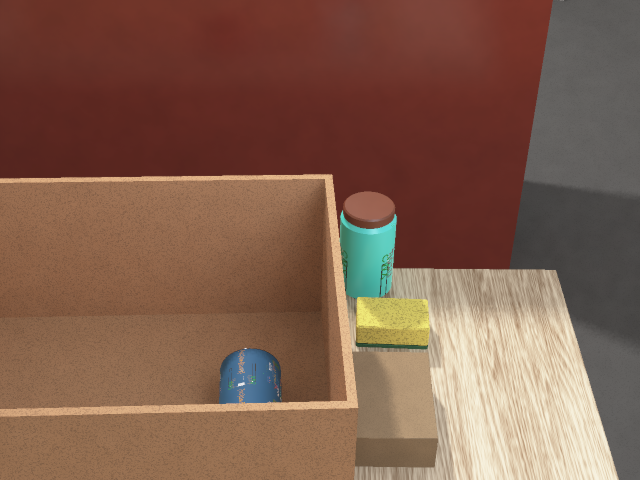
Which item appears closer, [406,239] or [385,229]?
[385,229]

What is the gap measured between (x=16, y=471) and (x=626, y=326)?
169.6cm

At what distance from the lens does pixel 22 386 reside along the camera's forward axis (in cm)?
132.2

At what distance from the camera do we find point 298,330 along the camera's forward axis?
141.6 centimetres

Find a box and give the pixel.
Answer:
[394, 410]

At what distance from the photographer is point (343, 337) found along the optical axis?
1085 mm

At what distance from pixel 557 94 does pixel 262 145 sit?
173.6 cm

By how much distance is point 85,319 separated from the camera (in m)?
1.425

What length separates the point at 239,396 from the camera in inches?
47.87

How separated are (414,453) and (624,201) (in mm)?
1770

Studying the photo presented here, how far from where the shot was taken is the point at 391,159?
5.851 feet

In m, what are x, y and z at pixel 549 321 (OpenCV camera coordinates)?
(0.312, 0.111, 1.445)

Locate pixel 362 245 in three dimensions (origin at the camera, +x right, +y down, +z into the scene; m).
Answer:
(0.056, 0.007, 1.409)

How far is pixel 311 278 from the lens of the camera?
4.630ft

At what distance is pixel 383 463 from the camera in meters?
1.230

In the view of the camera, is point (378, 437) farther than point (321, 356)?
No

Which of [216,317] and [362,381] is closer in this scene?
[362,381]

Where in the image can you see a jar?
(367,244)

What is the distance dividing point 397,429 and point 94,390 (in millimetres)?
384
